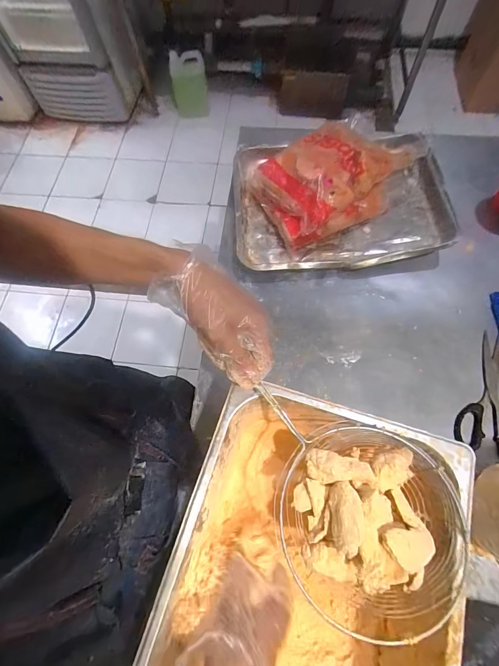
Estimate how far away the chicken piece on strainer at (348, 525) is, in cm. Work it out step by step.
Endpoints: (344, 481), (350, 560)
Physical size ~ 7.5 cm
Apparent size = sqrt((350 - 344)**2 + (560 - 481)**2) = 79 px
Focal length ~ 330 px
Distance = focal length * physical size / apparent size = 330 * 7.5 / 79 = 31.3 cm
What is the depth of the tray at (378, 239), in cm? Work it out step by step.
Endpoints: (234, 212), (451, 201)
Physical size ~ 38.4 cm
Apparent size = sqrt((451 - 234)**2 + (212 - 201)**2) = 217 px
Distance = focal length * physical size / apparent size = 330 * 38.4 / 217 = 58.4 cm
